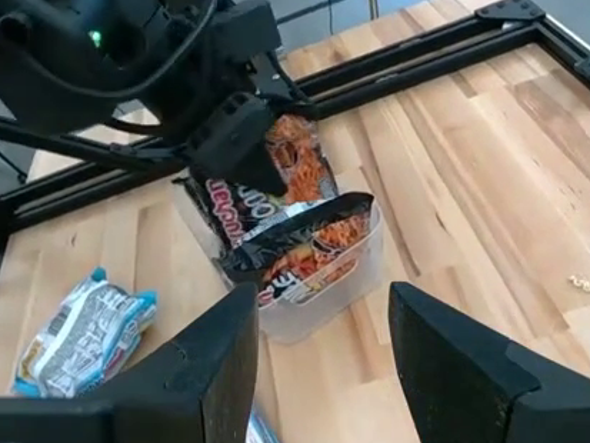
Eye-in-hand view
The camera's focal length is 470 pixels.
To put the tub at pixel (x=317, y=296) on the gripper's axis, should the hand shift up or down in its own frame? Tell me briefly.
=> The gripper should go down.
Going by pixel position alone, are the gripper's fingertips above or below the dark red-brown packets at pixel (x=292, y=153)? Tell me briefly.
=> The gripper's fingertips appear below the dark red-brown packets at pixel (x=292, y=153) in the picture.
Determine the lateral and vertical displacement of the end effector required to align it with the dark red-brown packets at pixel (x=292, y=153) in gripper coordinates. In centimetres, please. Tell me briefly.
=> Move 0.6 cm to the left and 2.4 cm down.
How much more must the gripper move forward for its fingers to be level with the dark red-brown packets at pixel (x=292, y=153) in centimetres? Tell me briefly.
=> 25.8 cm from the fingertips.
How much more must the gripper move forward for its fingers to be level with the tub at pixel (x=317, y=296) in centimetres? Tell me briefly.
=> 22.5 cm in the pointing direction.
